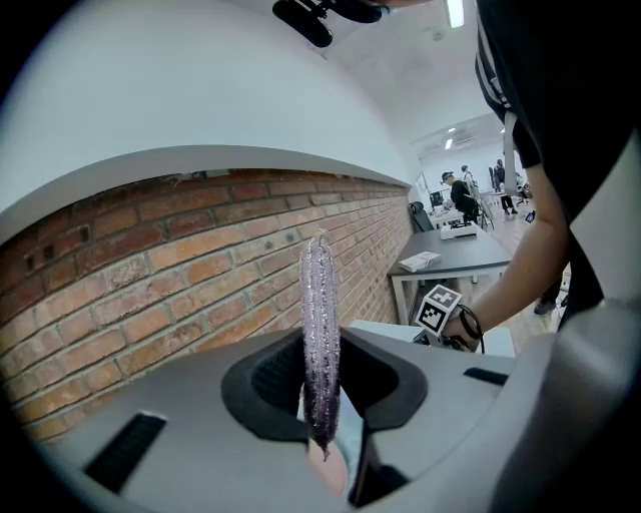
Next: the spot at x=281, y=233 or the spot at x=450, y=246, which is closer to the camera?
the spot at x=281, y=233
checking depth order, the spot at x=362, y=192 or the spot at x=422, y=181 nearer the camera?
the spot at x=362, y=192
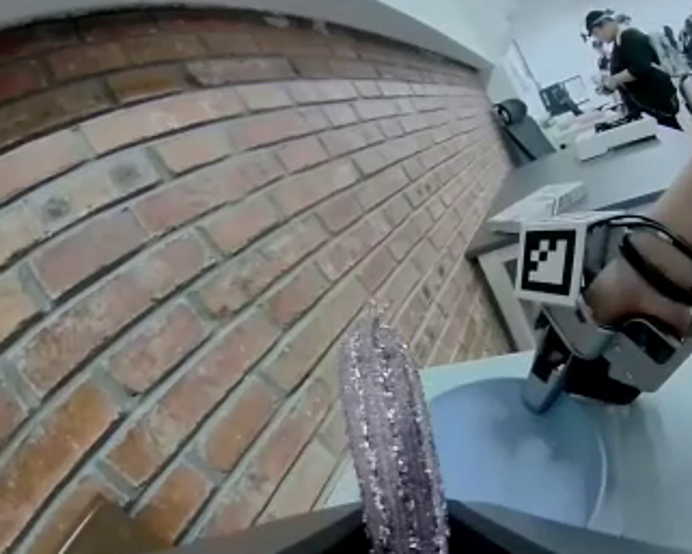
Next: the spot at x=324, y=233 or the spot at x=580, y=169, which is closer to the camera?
the spot at x=324, y=233
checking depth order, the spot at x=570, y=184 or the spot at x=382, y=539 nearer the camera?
the spot at x=382, y=539
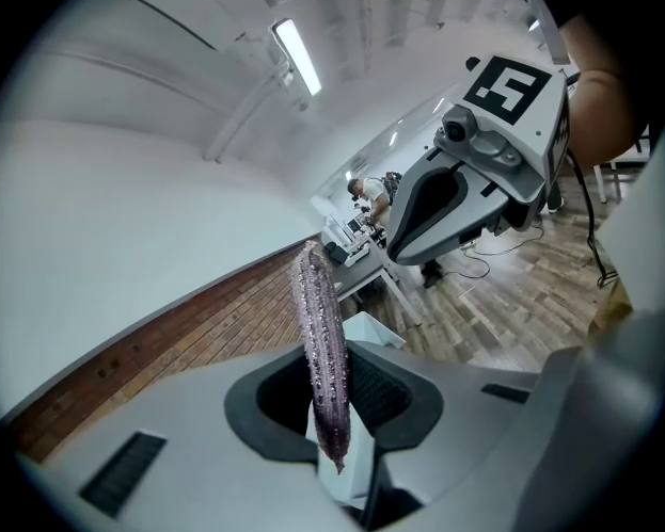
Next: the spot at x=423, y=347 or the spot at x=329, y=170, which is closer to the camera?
the spot at x=423, y=347
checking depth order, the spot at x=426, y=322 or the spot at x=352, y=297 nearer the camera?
the spot at x=426, y=322
